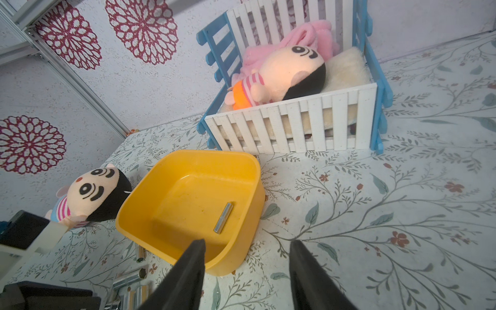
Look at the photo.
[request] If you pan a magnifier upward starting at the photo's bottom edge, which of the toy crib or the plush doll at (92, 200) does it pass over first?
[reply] the plush doll
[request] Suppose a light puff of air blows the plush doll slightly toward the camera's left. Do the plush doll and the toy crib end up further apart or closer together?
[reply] further apart
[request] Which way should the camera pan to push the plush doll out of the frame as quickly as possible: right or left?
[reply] right
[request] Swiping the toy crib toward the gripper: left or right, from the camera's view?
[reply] left
